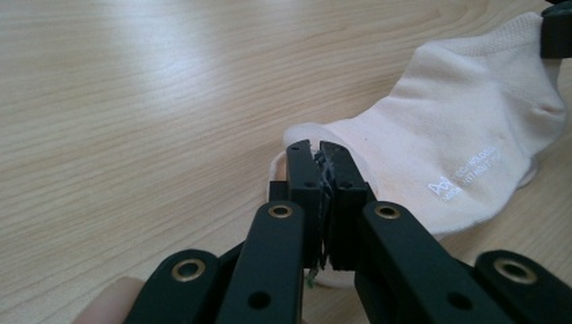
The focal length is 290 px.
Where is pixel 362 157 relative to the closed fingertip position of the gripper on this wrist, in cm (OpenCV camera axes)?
(2.5, -0.4, 2.5)

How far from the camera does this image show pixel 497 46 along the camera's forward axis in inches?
6.16

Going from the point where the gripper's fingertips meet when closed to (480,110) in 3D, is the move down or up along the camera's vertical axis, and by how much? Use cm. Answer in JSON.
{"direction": "up", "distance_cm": 2.8}

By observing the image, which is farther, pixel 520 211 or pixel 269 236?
pixel 520 211

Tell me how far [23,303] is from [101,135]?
81 millimetres

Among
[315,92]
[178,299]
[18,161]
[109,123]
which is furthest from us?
[315,92]

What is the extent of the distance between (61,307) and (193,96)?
12.3 cm

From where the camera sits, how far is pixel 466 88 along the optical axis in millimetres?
154

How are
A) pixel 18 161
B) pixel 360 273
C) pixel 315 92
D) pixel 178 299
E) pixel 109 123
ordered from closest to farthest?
pixel 178 299
pixel 360 273
pixel 18 161
pixel 109 123
pixel 315 92

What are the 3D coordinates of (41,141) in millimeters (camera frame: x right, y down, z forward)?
(-124, -11, 147)

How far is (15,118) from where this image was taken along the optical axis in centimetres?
15.3

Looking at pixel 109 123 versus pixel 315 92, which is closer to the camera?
pixel 109 123

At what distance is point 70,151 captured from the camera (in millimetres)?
146

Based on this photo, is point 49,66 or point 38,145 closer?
point 38,145

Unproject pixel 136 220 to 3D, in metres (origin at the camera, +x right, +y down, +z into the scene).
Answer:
(-0.066, 0.026, 0.129)

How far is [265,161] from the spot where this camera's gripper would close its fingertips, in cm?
5.3

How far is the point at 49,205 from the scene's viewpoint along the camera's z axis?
12.8 centimetres

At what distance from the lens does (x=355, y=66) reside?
22.9cm

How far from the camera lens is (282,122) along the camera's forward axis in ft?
0.590

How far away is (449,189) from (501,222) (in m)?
0.066

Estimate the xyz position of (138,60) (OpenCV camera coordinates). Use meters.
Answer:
(-0.099, -0.069, 0.196)

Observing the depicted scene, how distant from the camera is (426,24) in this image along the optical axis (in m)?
0.294

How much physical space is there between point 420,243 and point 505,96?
0.431ft

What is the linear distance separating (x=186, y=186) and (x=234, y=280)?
9.9 centimetres

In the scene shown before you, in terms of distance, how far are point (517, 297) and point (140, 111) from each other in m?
0.179

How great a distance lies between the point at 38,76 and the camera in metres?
0.173

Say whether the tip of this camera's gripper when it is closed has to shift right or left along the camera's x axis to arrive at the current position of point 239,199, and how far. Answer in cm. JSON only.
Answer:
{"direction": "left", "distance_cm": 3.3}
